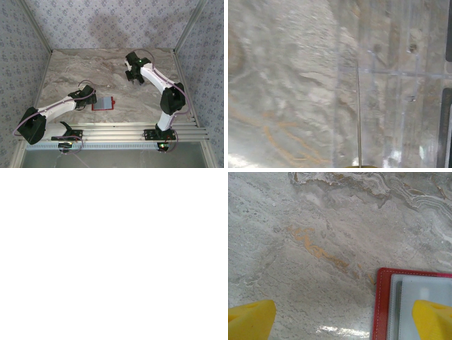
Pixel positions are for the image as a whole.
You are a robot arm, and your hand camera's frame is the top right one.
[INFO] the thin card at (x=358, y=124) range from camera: 0.225 m
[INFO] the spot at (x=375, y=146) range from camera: 0.227 m
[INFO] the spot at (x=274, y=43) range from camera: 0.222 m
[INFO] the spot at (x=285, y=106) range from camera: 0.227 m
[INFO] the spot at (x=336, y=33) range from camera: 0.219 m
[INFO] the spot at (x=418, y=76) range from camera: 0.219 m
